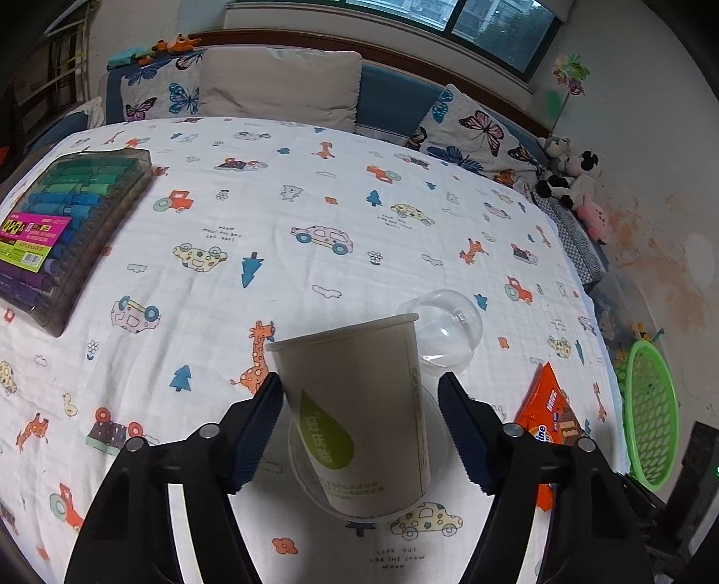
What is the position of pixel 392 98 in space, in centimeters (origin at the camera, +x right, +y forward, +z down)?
(13.1, 84.9, -80.8)

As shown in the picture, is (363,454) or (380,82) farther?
(380,82)

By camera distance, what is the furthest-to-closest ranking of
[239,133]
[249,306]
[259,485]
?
[239,133]
[249,306]
[259,485]

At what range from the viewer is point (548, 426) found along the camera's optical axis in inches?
6.58

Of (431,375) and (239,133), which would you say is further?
(239,133)

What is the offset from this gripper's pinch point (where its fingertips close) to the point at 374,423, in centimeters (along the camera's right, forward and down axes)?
(0.6, -4.1, 0.6)

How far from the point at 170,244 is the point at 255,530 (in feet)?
0.718

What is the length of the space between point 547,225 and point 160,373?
0.590 m

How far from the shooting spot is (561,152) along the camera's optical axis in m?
0.903

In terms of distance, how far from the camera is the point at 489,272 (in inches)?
10.87

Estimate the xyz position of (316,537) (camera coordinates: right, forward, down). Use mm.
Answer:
(-24, 114, 130)

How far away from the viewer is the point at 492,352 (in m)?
0.218

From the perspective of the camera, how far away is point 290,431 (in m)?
0.139

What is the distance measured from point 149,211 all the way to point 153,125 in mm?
257

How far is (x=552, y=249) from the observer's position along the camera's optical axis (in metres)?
0.371

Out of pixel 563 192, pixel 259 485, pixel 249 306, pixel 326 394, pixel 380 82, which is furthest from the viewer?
pixel 563 192

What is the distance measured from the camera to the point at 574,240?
0.860 m

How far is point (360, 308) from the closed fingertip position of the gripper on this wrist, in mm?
81

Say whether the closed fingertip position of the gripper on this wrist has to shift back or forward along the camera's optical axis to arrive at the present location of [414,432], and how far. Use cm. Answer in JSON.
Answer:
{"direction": "back", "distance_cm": 3.3}

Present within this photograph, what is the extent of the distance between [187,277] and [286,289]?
0.080 meters

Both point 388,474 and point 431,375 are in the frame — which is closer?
point 388,474

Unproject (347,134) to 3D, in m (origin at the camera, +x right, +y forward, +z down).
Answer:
(-0.017, 0.373, -0.269)

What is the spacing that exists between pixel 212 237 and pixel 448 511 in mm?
272

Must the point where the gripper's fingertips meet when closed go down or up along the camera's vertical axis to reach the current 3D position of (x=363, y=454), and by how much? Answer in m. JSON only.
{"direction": "down", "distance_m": 0.018}

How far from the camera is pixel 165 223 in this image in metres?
0.199

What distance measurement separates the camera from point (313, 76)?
2.240ft

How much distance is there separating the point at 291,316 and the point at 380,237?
0.119 meters
